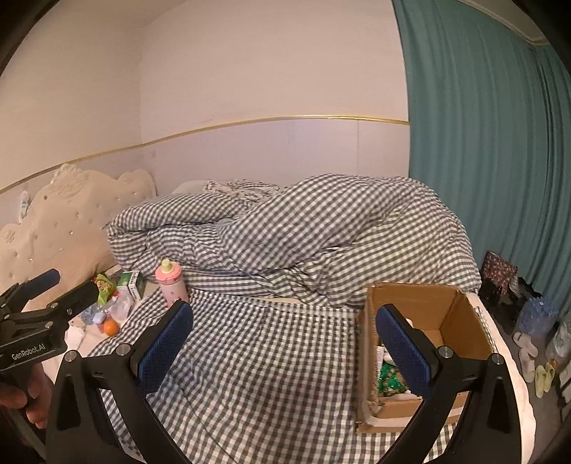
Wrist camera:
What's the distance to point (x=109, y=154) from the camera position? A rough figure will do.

119 cm.

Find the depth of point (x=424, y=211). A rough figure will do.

54 cm.

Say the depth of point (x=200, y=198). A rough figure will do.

75 cm.

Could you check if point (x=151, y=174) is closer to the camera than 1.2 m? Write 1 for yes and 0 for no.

0

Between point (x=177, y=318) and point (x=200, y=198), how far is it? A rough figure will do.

72 cm.

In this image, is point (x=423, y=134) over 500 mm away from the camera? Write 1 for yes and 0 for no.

1

